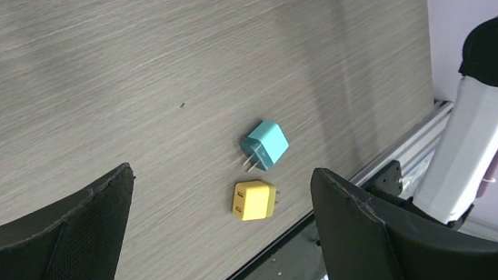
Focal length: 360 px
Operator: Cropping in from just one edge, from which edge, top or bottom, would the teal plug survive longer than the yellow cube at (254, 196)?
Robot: Bottom
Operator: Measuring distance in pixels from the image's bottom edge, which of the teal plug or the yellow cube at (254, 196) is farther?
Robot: The teal plug
